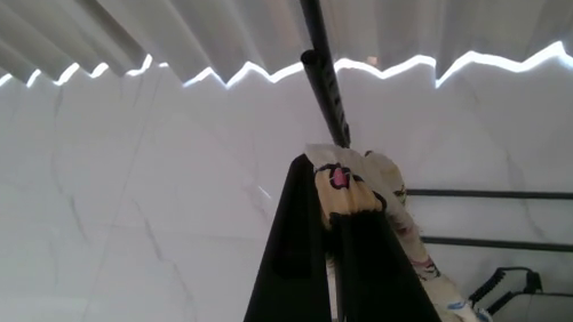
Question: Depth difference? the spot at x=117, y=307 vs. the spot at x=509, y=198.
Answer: ~0.18 m.

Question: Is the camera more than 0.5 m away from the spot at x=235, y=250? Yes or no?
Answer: Yes.

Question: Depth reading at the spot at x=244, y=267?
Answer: ~1.15 m.

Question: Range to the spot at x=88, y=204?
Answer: ~1.41 m.

